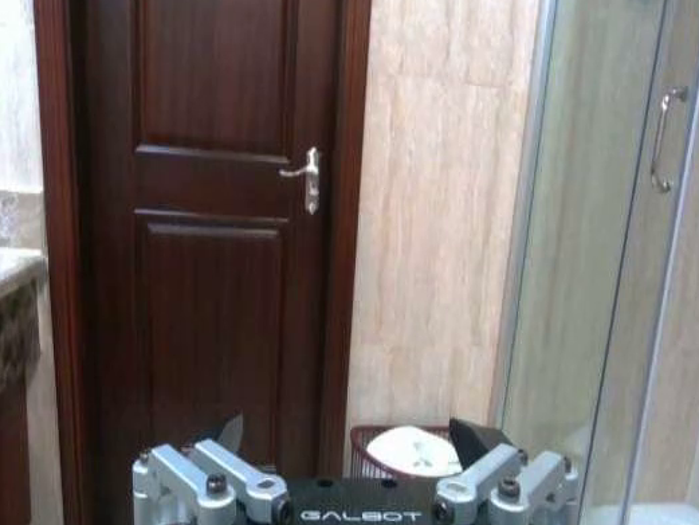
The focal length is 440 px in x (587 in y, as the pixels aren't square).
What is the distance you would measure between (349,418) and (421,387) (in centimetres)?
25.3

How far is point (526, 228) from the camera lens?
142.0cm

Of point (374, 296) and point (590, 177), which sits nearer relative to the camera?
point (590, 177)

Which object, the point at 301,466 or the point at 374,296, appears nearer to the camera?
the point at 374,296

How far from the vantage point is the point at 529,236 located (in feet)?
4.66

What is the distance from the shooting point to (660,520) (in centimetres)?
168.4

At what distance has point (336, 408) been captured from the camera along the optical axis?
1.38 meters

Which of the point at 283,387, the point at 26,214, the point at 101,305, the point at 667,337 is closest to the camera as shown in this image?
the point at 26,214

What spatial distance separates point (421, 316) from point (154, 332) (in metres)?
0.85

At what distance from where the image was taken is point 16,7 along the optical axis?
1089 mm

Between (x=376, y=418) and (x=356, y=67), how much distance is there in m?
0.82

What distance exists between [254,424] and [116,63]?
3.058ft

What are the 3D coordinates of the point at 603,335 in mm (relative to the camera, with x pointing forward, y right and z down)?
(1113, 628, 136)

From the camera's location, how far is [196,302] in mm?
1360

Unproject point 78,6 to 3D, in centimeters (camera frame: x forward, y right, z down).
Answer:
(114.4, -72.4, -51.3)

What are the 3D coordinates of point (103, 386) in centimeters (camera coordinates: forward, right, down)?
(133.2, -77.8, 29.3)

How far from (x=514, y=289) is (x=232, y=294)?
2.985ft

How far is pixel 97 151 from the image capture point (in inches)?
48.62

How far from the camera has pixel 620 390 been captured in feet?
3.51

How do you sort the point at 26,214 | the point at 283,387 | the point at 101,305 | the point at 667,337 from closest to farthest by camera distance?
1. the point at 26,214
2. the point at 101,305
3. the point at 283,387
4. the point at 667,337

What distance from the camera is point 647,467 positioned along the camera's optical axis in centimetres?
170.6

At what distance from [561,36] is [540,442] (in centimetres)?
89.5

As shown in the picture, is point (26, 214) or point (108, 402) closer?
point (26, 214)
